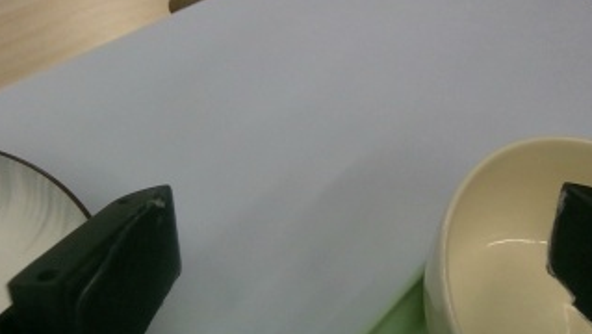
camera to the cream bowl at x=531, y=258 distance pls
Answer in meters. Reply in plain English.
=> The cream bowl at x=531, y=258 is at a depth of 0.190 metres.
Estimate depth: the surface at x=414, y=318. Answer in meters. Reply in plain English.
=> Relative to the camera, the surface at x=414, y=318 sits at a depth of 0.172 metres.
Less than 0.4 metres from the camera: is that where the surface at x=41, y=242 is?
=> Yes.
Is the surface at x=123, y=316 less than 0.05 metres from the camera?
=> No.
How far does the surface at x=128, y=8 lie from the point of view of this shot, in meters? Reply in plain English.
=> The surface at x=128, y=8 has a depth from the camera of 0.291 metres.
